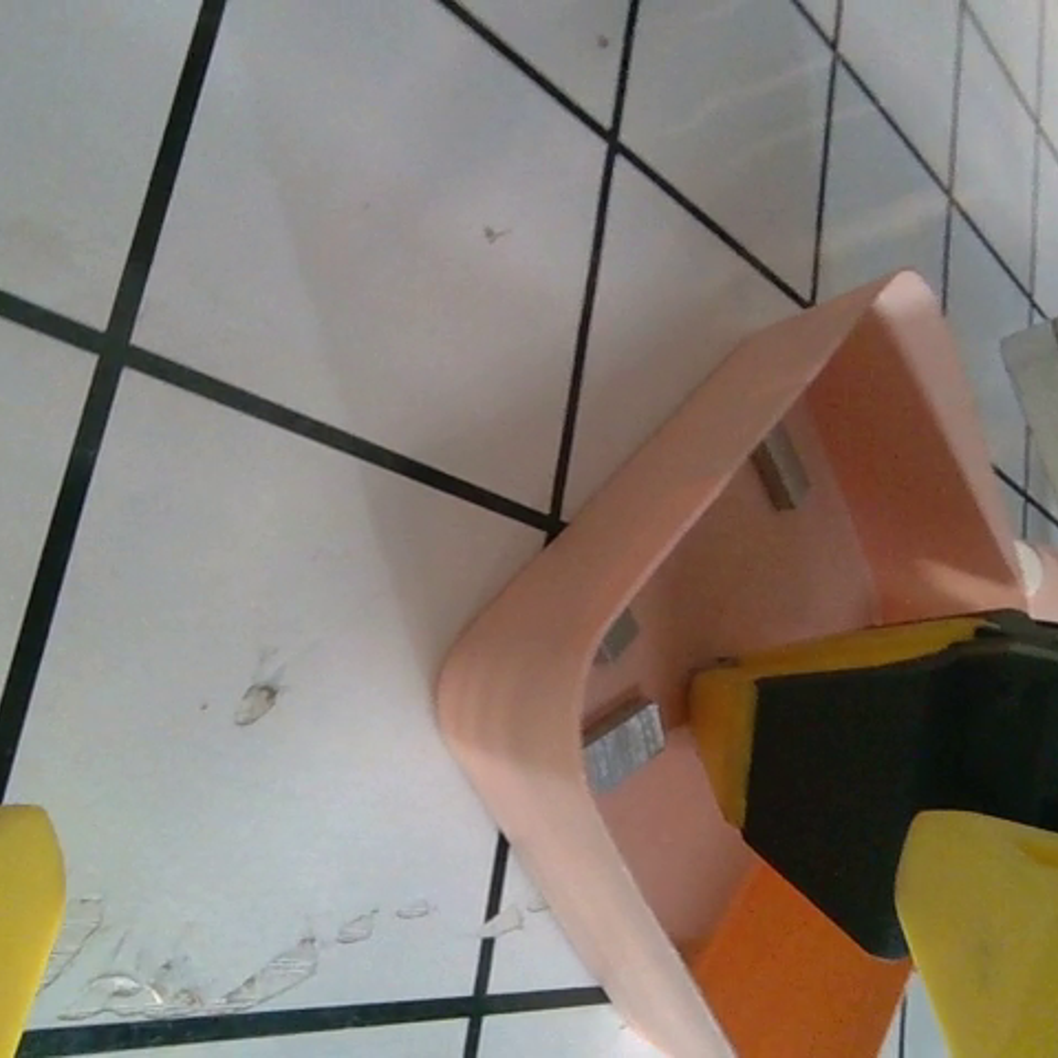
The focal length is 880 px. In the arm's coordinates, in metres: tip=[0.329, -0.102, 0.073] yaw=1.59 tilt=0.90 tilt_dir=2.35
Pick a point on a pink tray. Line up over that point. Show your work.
Pink tray: at (900, 534)
Where the gripper would land: (213, 777)
Error right in the image ≈ 0.219 m
Error up in the image ≈ 0.054 m
Image right, in the arm's axes = (cos(yaw), sin(yaw)) = (cos(1.59), sin(1.59)) = (-0.019, 1.000)
Image up, in the arm's axes = (-sin(yaw), cos(yaw)) = (-1.000, -0.019)
Move = error right · image right + error up · image up = 0.219 · (-0.019, 1.000) + 0.054 · (-1.000, -0.019) = (-0.058, 0.218) m
Goal = tip + move = (0.329, -0.102) + (-0.058, 0.218) = (0.271, 0.116) m
Length of the move = √((-0.058)² + 0.218²) = 0.226 m
Lined up before the move (within 0.02 m)? 0.226 ≥ 0.02, so no
